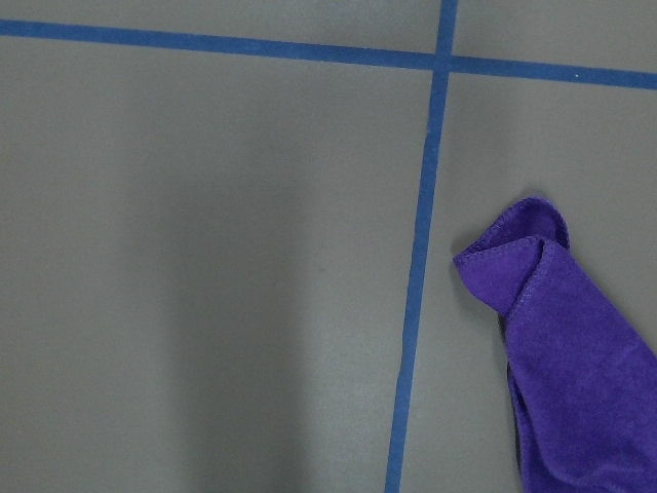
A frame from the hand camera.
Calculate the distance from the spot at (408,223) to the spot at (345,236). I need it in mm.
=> about 42 millimeters
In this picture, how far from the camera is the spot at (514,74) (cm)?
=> about 29.6 centimeters
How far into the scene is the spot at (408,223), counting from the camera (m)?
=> about 0.309 meters
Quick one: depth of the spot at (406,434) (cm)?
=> about 32.3 centimeters
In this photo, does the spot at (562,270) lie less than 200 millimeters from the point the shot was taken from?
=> no
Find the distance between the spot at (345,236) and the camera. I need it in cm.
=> about 31.1 centimeters
